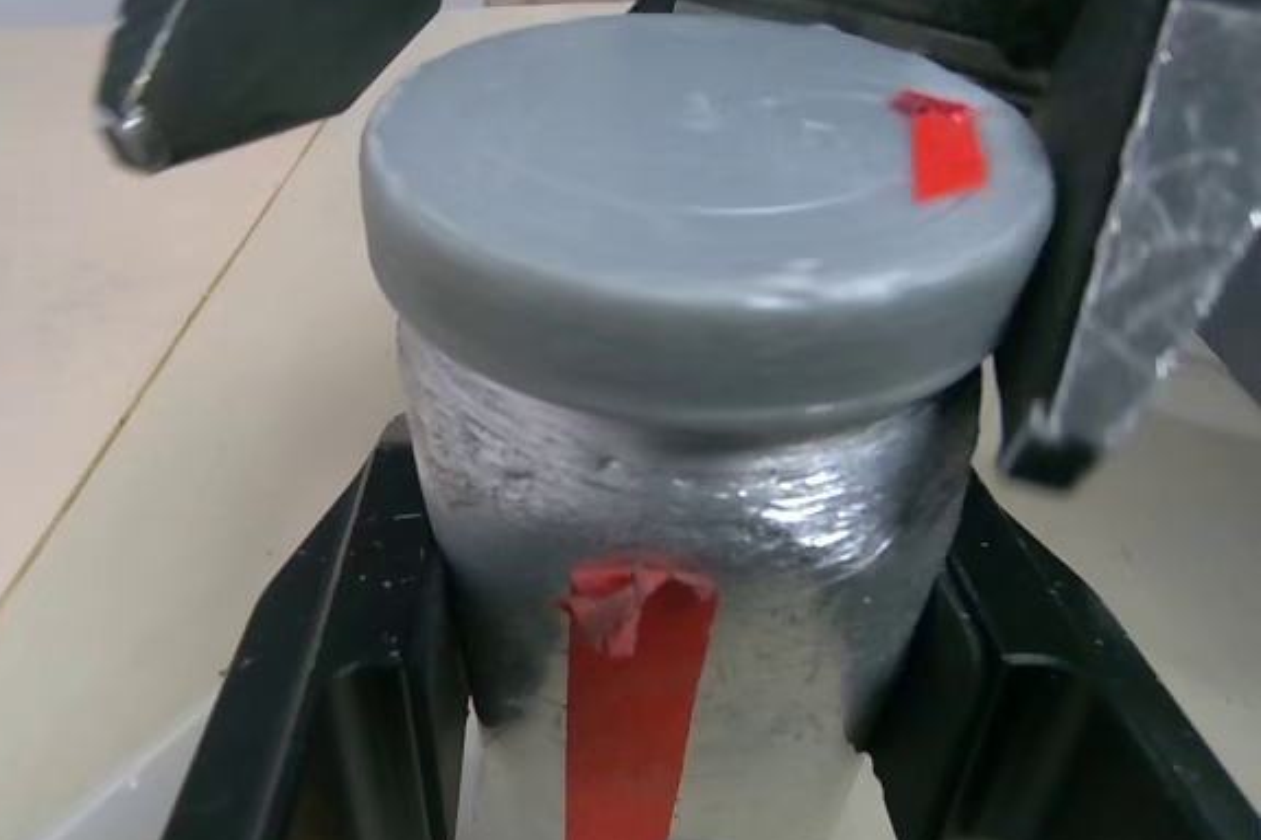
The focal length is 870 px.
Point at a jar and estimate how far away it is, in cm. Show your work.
Location: (681, 659)
Edge pixels: (417, 456), (974, 425)
Span in pixels = √((974 − 417)² + (456 − 425)²) = 558 px
Actual span ≈ 3.9 cm
Distance = focal length × actual span ÷ span in pixels = 870 × 3.9 ÷ 558 = 6.1 cm
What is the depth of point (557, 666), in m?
0.064
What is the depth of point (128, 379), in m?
0.333
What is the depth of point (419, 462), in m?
0.065
